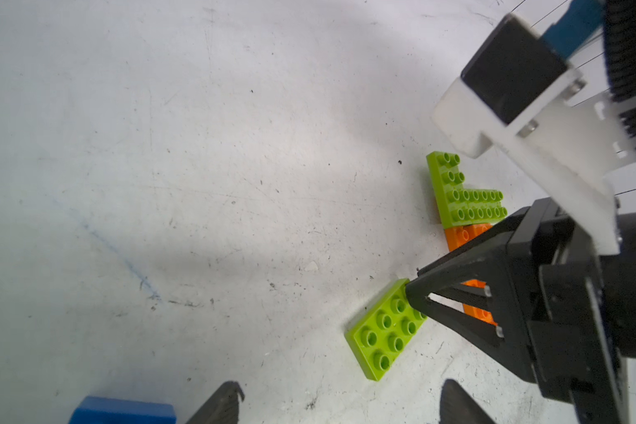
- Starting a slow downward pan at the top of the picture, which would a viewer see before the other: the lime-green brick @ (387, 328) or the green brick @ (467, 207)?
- the green brick
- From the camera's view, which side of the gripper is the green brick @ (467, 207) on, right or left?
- right
